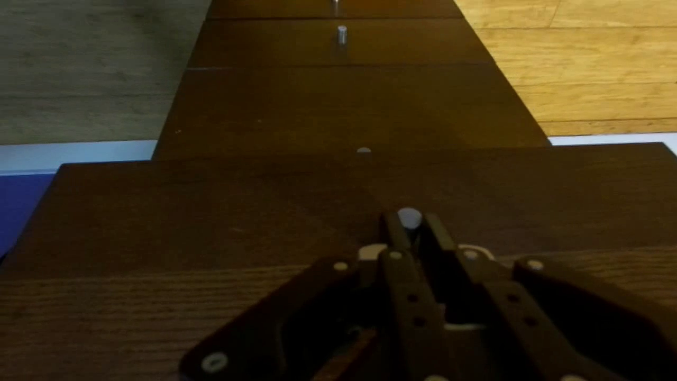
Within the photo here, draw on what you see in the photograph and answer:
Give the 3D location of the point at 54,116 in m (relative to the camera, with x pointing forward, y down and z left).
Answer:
(0.854, -0.170, 0.628)

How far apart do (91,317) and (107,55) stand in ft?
2.557

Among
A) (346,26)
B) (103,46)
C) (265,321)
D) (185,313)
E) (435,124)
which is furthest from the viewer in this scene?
(103,46)

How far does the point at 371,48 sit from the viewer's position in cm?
44.9

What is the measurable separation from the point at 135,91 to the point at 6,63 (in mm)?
242

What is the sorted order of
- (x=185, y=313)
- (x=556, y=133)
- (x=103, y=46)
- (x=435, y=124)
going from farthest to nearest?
(x=556, y=133) > (x=103, y=46) > (x=435, y=124) > (x=185, y=313)

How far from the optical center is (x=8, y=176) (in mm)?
851

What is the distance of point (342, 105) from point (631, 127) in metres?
0.927

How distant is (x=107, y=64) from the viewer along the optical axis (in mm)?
782

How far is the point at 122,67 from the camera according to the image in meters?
0.786

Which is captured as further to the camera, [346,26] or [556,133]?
[556,133]

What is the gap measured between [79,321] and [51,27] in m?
0.808

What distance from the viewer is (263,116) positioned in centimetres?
35.7

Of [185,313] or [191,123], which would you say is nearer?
[185,313]

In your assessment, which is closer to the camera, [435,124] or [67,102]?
[435,124]

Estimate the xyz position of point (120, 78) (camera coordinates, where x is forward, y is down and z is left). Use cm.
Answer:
(80.1, -23.7, 45.4)

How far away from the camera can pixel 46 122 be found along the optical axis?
0.864m

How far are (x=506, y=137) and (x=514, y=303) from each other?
269 millimetres

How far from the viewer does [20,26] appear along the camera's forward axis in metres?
0.730

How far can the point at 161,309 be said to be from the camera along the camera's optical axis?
6.30 inches

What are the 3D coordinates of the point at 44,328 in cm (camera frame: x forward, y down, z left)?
(15.4, 5.4, 11.7)

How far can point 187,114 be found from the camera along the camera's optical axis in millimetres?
360

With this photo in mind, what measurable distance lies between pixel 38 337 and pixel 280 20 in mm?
449
